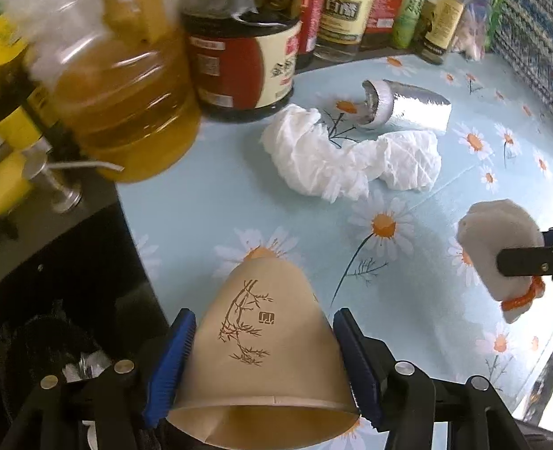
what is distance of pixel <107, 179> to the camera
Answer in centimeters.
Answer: 21.1 cm
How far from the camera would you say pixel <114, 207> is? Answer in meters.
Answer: 0.210 m
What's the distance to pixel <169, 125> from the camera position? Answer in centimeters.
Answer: 18.7 cm
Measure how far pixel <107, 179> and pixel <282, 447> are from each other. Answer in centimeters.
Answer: 24.2 cm
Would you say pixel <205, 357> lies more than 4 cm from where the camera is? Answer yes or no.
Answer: yes
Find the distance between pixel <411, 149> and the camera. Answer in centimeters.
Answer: 21.7 cm
